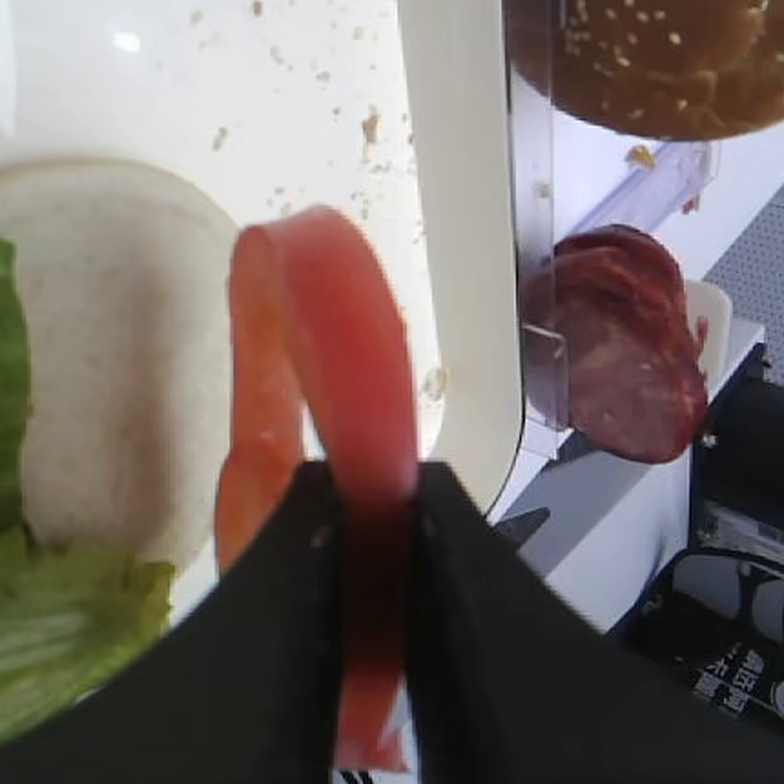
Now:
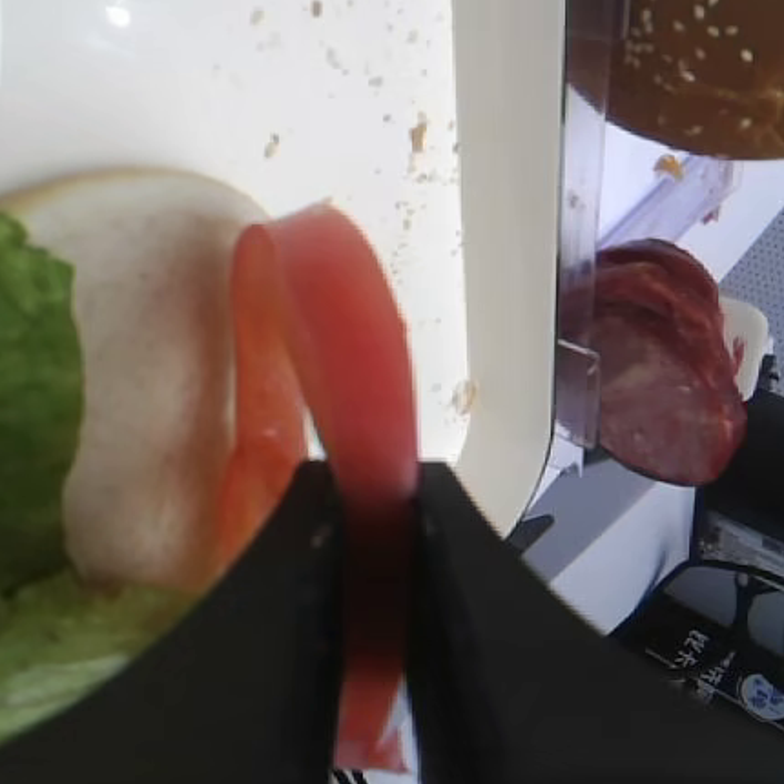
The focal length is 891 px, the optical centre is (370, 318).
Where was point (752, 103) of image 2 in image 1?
[686, 84]
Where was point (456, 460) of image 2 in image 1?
[440, 450]
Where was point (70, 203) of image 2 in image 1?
[14, 189]
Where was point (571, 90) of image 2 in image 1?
[518, 80]
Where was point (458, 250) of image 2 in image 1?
[420, 239]
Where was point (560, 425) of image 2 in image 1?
[534, 409]
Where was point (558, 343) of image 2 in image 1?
[524, 329]
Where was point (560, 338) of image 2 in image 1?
[526, 323]
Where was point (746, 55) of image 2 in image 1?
[675, 38]
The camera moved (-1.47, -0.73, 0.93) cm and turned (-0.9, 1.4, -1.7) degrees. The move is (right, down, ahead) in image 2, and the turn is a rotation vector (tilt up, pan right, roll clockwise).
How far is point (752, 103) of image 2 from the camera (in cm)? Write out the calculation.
In image 1: (686, 84)
Lens distortion: small
With the camera's turn undone = (686, 84) rotated by (0.9, -1.4, 1.7) degrees = (670, 80)
Disparity in x = 670 - 752 = -82 px
Pixels from centre = 670 - 370 = 300 px
Depth = (focal length × move right - pixels from centre × move ahead) / disparity = (891 × (-1.47) - 300 × 0.93) / (-82) = (-1309.77 - 279) / (-82) = -1588.77 / (-82) = 19.4 cm
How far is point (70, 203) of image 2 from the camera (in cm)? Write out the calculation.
In image 1: (14, 189)
Lens distortion: small
With the camera's turn undone = (14, 189) rotated by (0.9, -1.4, 1.7) degrees = (-8, 162)
Disparity in x = -8 - 70 = -78 px
Pixels from centre = -8 - 370 = -378 px
Depth = (focal length × move right - pixels from centre × move ahead) / disparity = (891 × (-1.47) - (-378) × 0.93) / (-78) = (-1309.77 - (-351.54)) / (-78) = -958.23 / (-78) = 12.3 cm
